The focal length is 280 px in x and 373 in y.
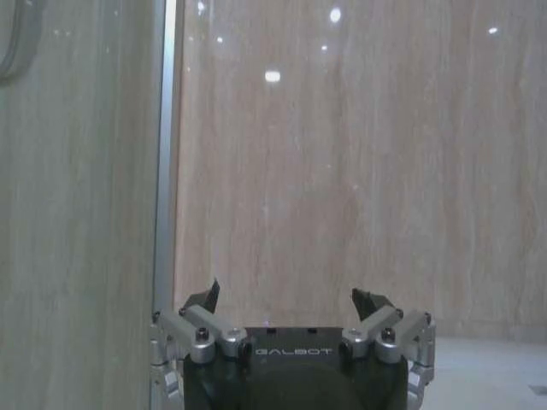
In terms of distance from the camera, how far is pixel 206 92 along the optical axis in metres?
0.57

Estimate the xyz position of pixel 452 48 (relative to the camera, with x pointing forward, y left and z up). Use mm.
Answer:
(589, -383, 261)

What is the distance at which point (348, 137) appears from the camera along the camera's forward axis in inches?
22.49

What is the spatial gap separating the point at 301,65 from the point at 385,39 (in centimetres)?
18.7

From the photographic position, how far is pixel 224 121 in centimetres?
56.8

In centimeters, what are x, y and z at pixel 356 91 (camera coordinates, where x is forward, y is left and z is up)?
(58.0, -17.2, 18.6)

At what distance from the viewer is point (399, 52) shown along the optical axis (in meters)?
0.59

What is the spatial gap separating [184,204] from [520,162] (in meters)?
0.69

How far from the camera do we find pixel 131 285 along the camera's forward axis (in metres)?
0.45

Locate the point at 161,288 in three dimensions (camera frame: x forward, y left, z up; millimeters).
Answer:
(518, 212, -111)

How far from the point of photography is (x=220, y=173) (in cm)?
55.8

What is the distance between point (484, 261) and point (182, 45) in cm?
69.9

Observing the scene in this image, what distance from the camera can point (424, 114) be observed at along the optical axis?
1.897ft

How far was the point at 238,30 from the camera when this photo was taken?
1.924ft

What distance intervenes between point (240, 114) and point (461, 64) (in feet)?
1.57

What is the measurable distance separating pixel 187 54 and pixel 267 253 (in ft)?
1.16

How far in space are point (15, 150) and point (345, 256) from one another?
0.69 m

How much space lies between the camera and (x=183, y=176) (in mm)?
556
